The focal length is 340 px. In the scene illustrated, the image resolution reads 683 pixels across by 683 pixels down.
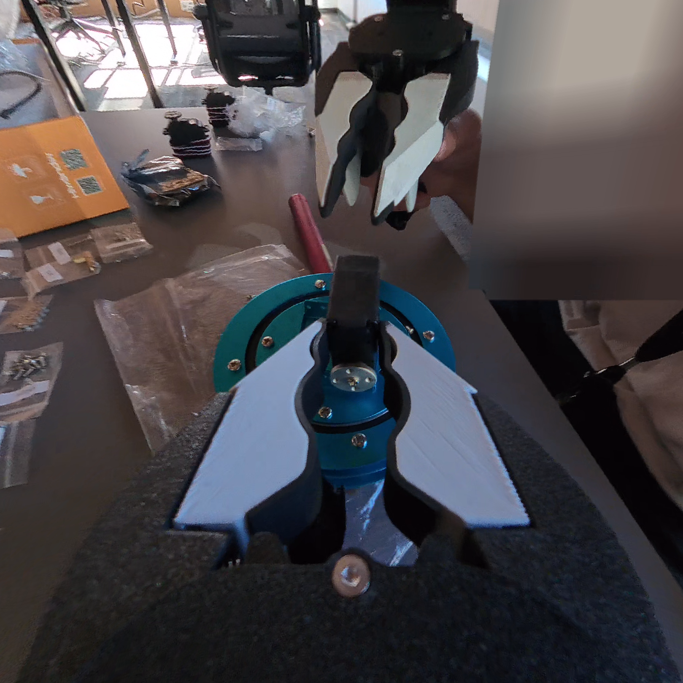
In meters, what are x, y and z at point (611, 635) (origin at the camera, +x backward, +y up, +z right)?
(-0.045, -0.042, 0.039)

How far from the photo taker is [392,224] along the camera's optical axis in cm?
32.3

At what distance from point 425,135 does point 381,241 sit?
0.597 feet

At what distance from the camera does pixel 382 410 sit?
0.490 feet

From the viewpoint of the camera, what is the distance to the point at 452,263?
0.341 m

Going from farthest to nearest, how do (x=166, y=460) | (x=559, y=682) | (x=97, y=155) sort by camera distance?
(x=97, y=155), (x=166, y=460), (x=559, y=682)

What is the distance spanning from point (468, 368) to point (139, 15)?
5.714m

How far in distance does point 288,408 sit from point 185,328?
0.224m

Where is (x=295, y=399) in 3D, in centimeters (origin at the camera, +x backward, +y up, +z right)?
(-9.2, -1.6, -1.2)

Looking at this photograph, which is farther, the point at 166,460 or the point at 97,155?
the point at 97,155

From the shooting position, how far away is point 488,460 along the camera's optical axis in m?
0.073

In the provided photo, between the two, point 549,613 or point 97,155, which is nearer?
point 549,613

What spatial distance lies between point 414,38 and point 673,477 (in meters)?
0.436

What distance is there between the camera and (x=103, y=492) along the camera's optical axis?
0.658 ft

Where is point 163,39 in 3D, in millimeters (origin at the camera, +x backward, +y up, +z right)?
(-3700, 3078, -1806)

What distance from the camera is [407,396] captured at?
0.304 ft

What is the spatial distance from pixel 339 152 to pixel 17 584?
0.906 ft

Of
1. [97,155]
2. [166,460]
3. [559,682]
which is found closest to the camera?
[559,682]

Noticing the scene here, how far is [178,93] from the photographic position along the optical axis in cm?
283.8

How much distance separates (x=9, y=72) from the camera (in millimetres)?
418

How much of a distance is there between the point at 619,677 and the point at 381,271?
1.021 ft

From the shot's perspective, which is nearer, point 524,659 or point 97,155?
point 524,659

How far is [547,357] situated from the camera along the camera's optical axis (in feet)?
1.464
